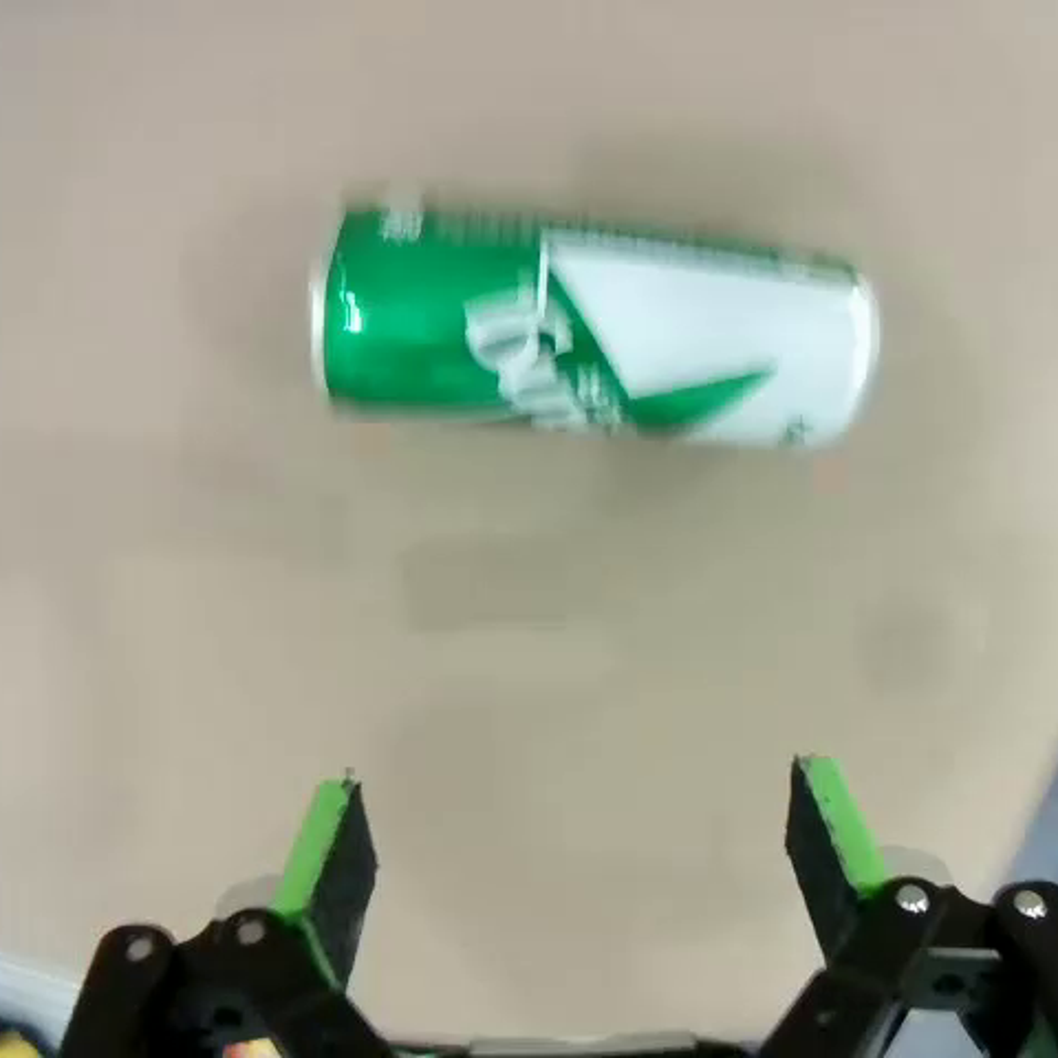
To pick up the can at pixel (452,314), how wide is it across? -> Close to 4.7 cm.
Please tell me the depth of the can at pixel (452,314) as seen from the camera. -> Maybe 16.2 cm.
